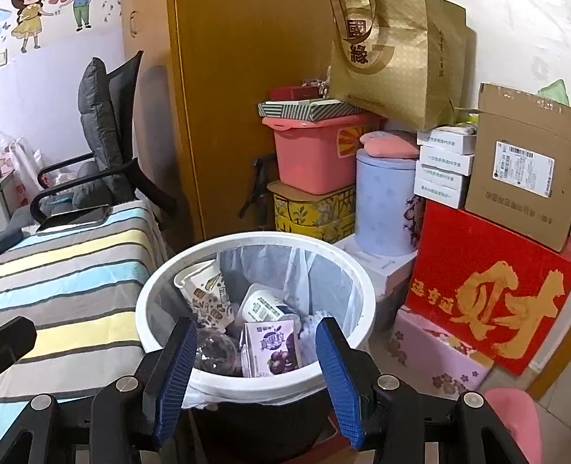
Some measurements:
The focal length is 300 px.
Input: how far is the surface at x=197, y=35 from the white labelled cup located at x=261, y=306 in real life
Give it in cm. Round it. Digits only. Not visible? Then just say 'absent'.
Output: 68
Input: Is there a white-rimmed trash bin in this image?
Output: Yep
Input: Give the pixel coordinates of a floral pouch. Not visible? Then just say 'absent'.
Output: absent
